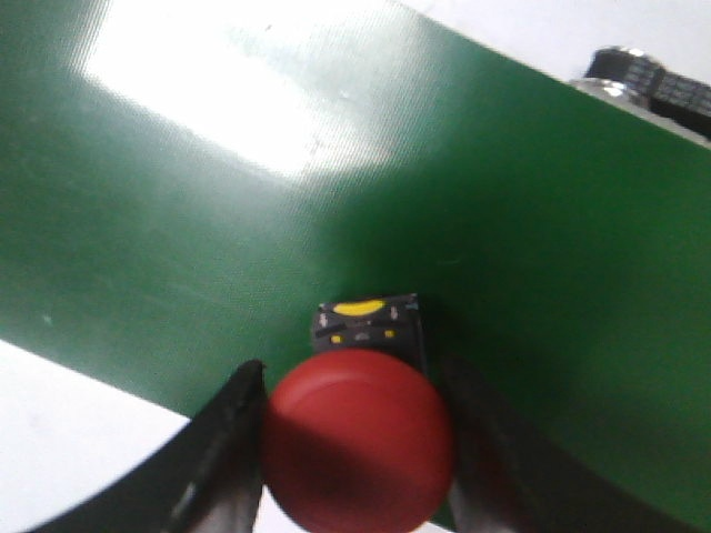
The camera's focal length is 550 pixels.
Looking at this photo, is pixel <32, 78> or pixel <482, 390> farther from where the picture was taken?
pixel <32, 78>

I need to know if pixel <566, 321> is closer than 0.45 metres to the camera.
Yes.

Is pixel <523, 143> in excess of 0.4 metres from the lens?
No.

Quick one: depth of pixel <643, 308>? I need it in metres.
0.182

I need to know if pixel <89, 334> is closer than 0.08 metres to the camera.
No.

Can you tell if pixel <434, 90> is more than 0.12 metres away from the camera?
Yes.

